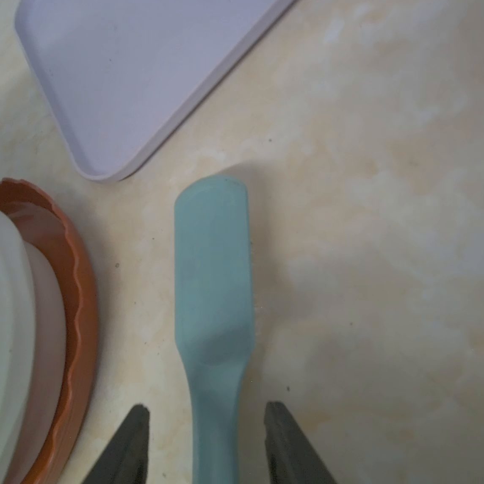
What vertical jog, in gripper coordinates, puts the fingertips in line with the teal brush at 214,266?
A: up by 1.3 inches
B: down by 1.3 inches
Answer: A: up by 1.3 inches
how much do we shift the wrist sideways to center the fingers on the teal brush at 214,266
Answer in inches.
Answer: Right by 0.1 inches
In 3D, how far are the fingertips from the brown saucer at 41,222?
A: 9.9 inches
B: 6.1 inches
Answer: B: 6.1 inches
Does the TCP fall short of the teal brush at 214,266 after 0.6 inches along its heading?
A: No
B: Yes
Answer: B: Yes
